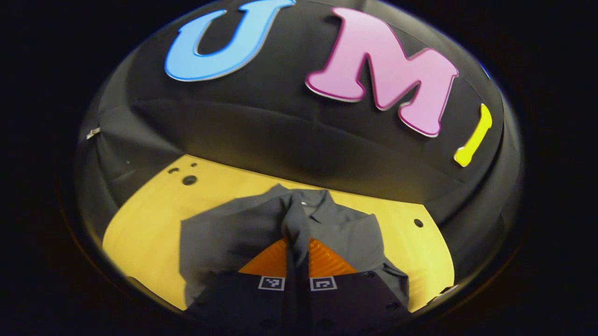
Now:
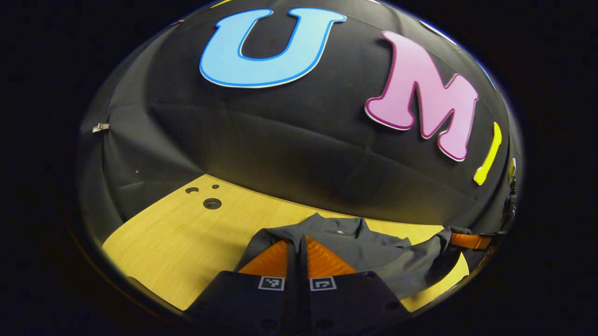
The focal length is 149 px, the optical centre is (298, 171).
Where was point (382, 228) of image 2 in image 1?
[350, 202]
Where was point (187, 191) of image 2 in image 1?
[169, 172]
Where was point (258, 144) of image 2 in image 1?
[220, 125]
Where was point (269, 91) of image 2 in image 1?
[222, 79]
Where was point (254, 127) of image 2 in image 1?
[214, 111]
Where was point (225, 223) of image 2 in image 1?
[202, 196]
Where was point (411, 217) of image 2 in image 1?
[383, 192]
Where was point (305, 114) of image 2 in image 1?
[252, 94]
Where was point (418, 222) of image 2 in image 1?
[393, 199]
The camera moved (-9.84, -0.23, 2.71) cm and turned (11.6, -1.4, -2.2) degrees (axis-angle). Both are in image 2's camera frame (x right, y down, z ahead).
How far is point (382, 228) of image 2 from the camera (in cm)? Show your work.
In image 1: (350, 202)
Lens distortion: too large to triangulate
Depth ≈ 38.8 cm
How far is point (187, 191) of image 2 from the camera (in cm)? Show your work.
In image 1: (169, 172)
Lens distortion: too large to triangulate
Depth ≈ 36.5 cm
